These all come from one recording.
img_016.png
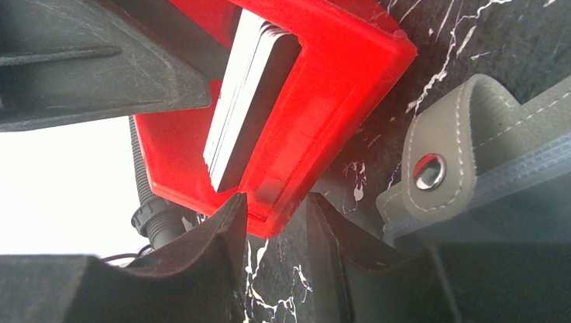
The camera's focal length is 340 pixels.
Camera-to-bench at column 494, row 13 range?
It's roughly 3.7 inches from the lens.
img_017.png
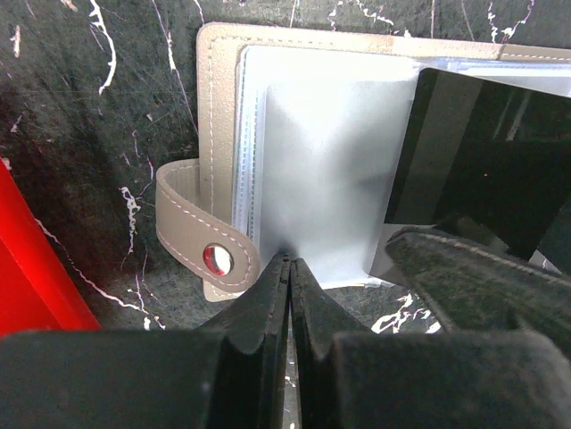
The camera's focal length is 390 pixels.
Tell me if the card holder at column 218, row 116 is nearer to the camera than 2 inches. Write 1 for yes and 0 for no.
0
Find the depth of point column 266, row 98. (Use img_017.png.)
That's 4.7 inches.
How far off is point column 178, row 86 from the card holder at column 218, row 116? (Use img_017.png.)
Estimated: 0.5 inches.
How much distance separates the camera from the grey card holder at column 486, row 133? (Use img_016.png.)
That's 3.8 inches.
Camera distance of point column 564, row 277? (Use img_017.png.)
Approximately 3.4 inches.
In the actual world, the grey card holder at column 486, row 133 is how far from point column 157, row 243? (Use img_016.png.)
I'd say 15.3 inches.
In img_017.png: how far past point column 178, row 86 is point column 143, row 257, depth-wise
About 1.2 inches.
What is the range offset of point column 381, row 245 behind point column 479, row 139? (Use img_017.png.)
1.2 inches farther.
